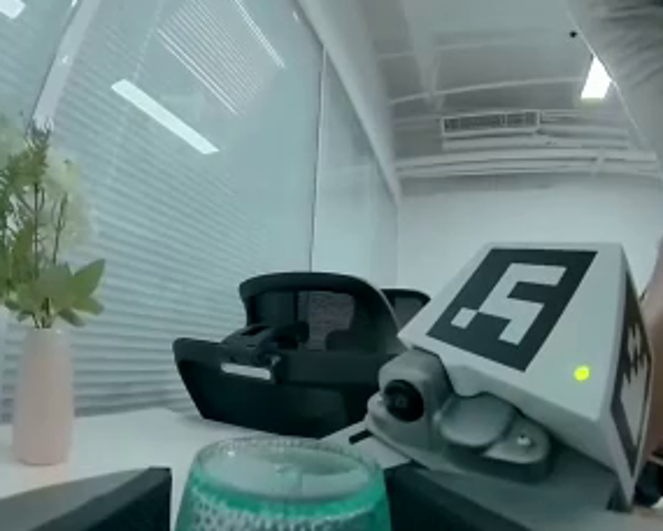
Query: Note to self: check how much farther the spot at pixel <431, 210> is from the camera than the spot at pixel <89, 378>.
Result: Approx. 338.1 cm.
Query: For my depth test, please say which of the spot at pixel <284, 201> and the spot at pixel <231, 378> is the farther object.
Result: The spot at pixel <284, 201>.
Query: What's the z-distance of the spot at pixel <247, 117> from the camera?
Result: Approx. 110.2 cm.
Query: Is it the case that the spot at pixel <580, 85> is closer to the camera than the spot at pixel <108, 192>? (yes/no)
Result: No.
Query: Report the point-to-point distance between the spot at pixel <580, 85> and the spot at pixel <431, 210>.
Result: Approx. 207.6 cm.
